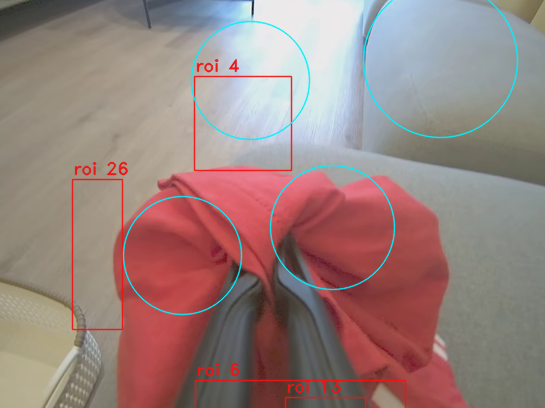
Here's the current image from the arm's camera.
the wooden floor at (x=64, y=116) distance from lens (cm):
98.1
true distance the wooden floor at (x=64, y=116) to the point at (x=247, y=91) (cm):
68.3
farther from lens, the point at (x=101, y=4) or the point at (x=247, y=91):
point at (x=101, y=4)
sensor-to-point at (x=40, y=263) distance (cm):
62.3
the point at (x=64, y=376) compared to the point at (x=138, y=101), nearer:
point at (x=64, y=376)
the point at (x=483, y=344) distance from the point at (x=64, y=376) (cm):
44.1
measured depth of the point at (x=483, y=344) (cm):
20.1
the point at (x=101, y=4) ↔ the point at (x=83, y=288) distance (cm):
212.4
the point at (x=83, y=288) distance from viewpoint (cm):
59.4
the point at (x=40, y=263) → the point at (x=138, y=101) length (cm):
69.8
